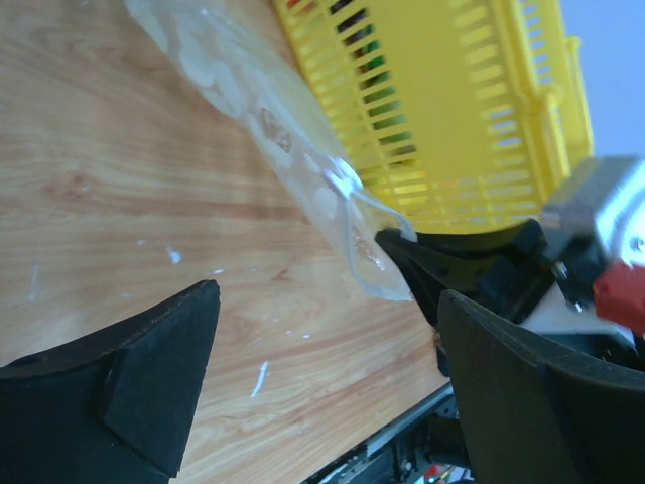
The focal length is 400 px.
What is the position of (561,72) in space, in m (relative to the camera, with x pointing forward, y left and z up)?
(0.544, -0.326, 0.243)

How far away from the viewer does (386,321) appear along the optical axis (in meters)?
0.537

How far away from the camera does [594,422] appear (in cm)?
6.1

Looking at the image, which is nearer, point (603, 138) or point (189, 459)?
point (189, 459)

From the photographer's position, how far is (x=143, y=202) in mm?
296

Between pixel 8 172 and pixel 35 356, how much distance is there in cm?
21.4

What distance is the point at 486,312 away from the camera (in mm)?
115

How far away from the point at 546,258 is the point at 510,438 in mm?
131

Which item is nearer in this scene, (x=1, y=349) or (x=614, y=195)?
(x=614, y=195)

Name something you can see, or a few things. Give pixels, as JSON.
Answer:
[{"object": "bag", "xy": [272, 130]}]

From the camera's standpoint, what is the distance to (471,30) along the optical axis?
1.057ft

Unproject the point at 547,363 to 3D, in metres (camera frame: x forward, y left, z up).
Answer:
(0.078, -0.044, -0.023)

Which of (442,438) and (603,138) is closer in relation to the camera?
(442,438)

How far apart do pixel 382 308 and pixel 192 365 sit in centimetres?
42.9

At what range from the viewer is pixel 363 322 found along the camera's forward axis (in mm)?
496

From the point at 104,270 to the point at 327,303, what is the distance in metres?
0.238

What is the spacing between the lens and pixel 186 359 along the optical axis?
0.386 ft

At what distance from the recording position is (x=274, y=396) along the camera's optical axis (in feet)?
1.218
